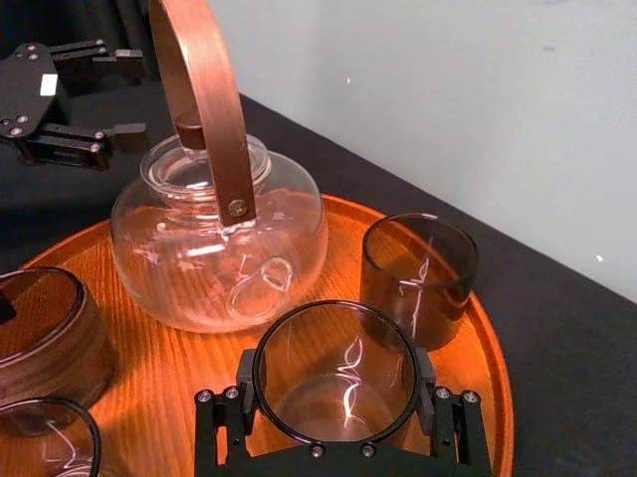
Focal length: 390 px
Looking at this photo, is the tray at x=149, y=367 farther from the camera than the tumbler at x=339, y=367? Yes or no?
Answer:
yes
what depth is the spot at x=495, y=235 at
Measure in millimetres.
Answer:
around 343 mm
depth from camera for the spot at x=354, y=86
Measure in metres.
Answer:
around 0.439 m
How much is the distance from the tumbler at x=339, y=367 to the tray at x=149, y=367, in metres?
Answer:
around 0.120 m
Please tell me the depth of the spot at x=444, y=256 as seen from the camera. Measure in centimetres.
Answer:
around 24.8 cm
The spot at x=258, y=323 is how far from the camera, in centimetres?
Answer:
around 23.8 cm
